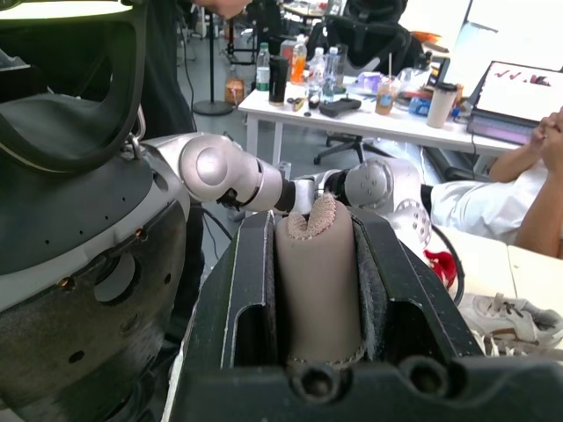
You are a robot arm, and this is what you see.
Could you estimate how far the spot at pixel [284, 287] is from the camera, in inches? 3 inches
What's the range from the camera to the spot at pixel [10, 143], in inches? 7 inches
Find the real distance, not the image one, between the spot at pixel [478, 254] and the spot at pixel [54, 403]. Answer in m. 0.71 meters
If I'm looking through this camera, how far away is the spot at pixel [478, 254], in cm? 67 centimeters
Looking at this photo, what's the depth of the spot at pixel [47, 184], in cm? 21 centimeters
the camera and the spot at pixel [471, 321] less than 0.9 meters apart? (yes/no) Yes
